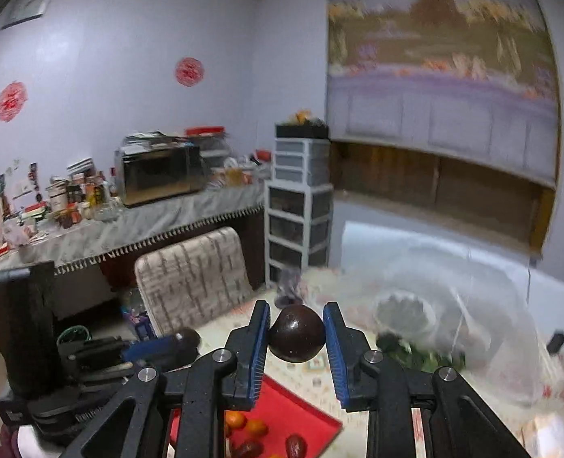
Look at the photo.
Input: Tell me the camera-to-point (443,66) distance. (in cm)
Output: 96 cm.
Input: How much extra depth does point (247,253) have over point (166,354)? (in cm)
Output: 186 cm.
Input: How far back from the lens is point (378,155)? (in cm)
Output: 156 cm.
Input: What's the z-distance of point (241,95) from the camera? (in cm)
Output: 197 cm.
